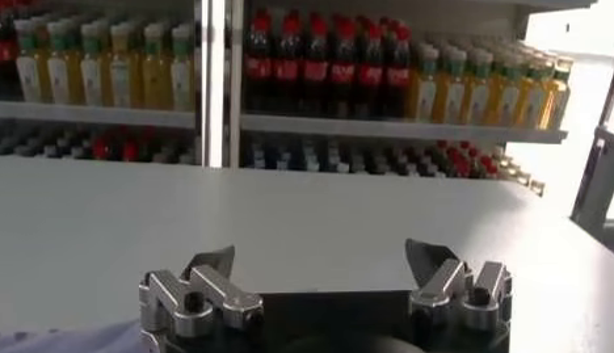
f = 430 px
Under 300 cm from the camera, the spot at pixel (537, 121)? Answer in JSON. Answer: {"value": true}
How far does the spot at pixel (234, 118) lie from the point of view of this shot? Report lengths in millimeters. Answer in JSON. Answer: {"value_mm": 1027}
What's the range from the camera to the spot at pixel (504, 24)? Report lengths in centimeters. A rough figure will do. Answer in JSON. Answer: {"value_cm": 141}
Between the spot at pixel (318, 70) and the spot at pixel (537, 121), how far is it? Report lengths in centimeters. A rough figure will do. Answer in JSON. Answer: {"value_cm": 61}
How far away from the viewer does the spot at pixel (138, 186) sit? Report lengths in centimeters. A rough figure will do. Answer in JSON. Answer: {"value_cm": 51}
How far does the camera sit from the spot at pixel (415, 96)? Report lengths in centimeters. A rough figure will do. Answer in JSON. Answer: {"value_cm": 111}
